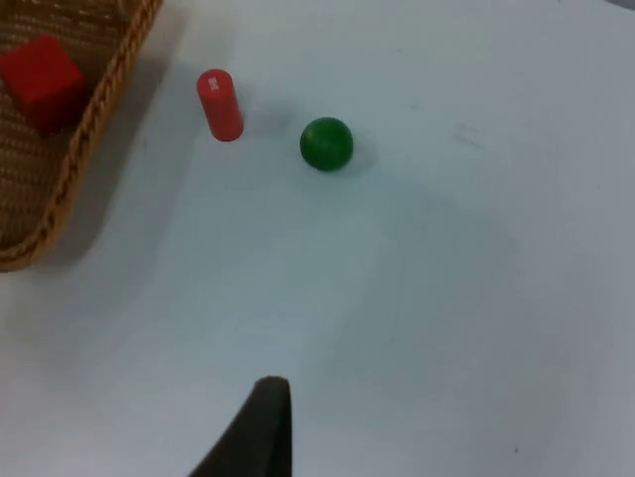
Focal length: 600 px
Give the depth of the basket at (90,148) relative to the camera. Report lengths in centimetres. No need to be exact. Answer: That's 47cm.
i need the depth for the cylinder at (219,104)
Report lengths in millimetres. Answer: 492mm or so.
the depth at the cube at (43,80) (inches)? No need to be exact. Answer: Looks like 19in.
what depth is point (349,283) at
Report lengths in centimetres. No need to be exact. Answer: Its depth is about 48cm.
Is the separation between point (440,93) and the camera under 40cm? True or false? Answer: False
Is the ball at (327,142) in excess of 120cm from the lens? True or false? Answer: False
